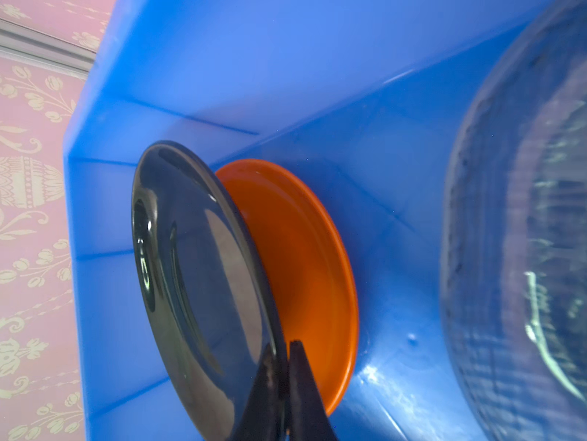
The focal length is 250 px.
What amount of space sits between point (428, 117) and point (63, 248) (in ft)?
1.95

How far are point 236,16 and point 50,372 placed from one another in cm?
65.4

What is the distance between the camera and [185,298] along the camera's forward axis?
0.15 meters

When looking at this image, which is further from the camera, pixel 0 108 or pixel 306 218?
pixel 0 108

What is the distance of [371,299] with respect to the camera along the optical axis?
4.79 inches

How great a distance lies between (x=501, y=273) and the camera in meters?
0.09

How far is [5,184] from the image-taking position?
0.38 m

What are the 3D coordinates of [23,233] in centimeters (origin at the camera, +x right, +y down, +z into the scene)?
(-45.9, 2.0, 39.5)

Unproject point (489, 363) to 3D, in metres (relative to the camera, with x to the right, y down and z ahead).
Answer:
(0.071, 0.048, 0.095)

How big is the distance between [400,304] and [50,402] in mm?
663

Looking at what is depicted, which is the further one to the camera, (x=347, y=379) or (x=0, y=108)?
(x=0, y=108)

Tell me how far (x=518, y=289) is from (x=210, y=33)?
0.12m

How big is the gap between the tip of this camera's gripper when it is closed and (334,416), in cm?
7.6

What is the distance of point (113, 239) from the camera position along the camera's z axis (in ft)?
0.55

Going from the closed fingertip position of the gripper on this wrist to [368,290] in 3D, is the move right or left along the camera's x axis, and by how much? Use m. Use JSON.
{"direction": "right", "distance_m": 0.042}

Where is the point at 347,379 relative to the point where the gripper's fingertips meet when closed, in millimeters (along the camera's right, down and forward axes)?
(29, 16, 15)

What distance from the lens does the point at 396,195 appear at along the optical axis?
0.365 ft

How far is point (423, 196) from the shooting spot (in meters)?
0.10

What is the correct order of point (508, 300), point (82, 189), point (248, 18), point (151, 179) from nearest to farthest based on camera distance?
1. point (248, 18)
2. point (508, 300)
3. point (151, 179)
4. point (82, 189)

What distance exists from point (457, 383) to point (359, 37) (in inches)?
4.92

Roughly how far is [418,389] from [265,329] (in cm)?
7.6

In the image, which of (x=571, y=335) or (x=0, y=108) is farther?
(x=0, y=108)

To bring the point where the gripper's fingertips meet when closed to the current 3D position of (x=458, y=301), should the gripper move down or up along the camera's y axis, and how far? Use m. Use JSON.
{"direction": "up", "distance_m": 0.019}

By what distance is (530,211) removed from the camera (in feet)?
0.27

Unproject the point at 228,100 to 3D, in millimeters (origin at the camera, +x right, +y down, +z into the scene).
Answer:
(-29, -49, 106)

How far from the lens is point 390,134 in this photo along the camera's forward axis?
0.365ft

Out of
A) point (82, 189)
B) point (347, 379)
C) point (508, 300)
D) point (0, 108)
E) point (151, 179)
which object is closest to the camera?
point (508, 300)
